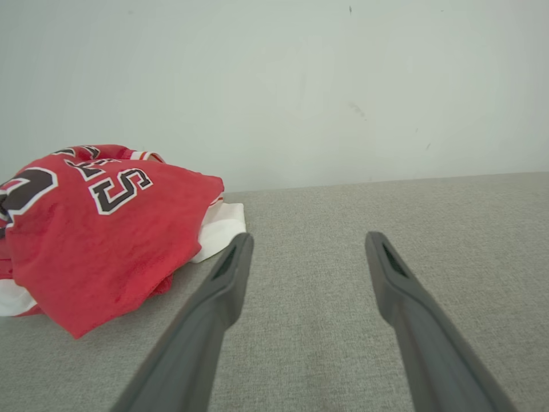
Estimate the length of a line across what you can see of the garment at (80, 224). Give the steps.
True size: about 12.5 cm
Endpoints: (42, 158), (130, 311)
Apparent size = sqrt((130 - 42)^2 + (311 - 158)^2) = 177 px
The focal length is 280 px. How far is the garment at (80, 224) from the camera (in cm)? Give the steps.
Distance from the camera = focal length * true size / apparent size = 280 * 12.5 / 177 = 19.8 cm
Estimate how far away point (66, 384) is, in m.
0.191
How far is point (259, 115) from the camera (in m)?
0.551
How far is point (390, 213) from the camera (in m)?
0.339
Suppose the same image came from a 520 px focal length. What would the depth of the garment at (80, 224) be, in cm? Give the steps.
Distance from the camera = focal length * true size / apparent size = 520 * 12.5 / 177 = 36.7 cm
